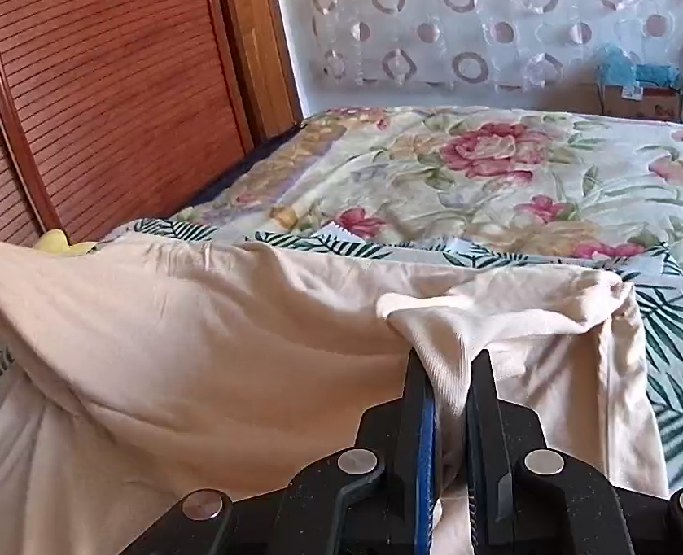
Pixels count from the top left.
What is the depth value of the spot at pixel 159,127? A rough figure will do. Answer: The depth is 117 centimeters.
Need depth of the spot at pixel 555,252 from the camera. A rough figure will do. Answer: It's about 78 centimeters away.
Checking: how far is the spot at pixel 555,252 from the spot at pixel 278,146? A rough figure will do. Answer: That's roughly 82 centimeters.
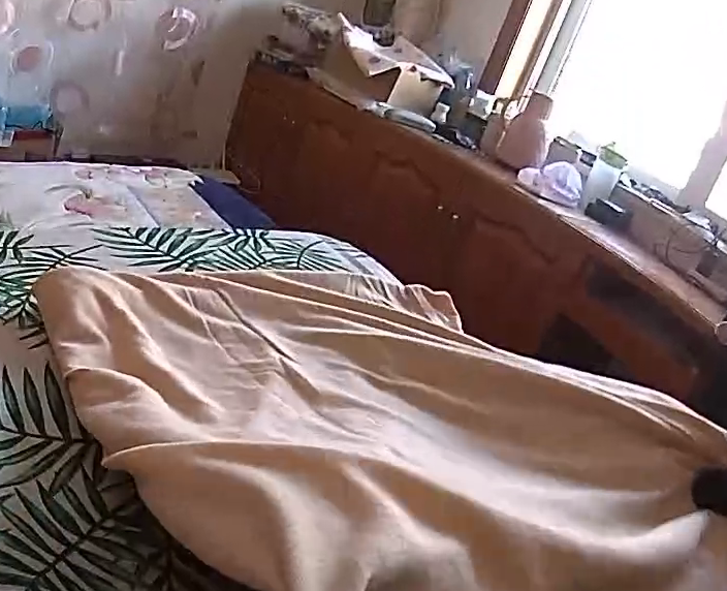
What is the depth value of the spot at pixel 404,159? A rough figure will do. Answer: The depth is 173 centimeters.
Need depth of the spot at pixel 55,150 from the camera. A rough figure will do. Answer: It's about 173 centimeters away.
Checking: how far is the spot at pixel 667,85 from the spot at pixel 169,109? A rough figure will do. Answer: That's roughly 159 centimeters.
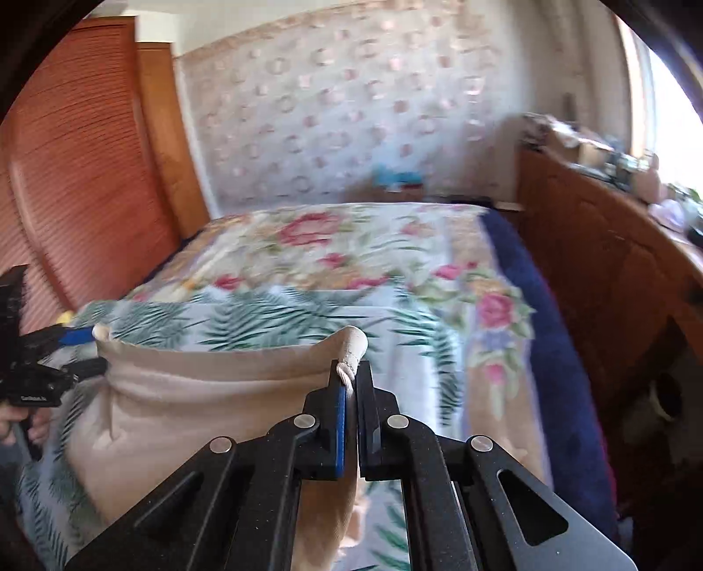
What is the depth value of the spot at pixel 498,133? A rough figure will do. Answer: The depth is 133 centimeters.
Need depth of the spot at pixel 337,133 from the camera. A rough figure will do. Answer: It's about 157 centimeters away.
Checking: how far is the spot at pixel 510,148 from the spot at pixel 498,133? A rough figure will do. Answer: That's roughly 14 centimeters.
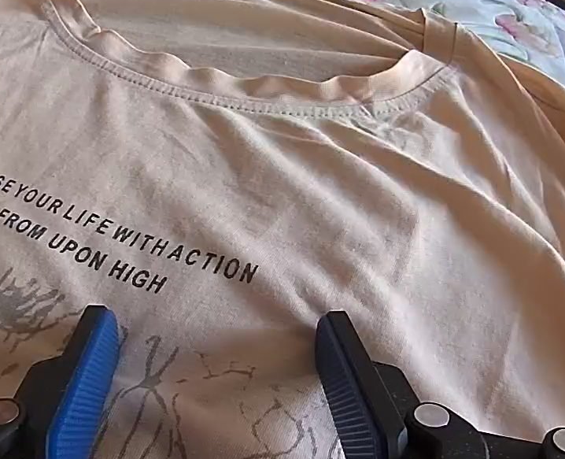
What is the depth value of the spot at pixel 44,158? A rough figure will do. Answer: The depth is 16 centimeters.
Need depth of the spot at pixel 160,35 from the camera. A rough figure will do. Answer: It's about 22 centimeters away.
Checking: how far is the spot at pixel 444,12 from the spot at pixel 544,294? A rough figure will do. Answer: That's roughly 89 centimeters.
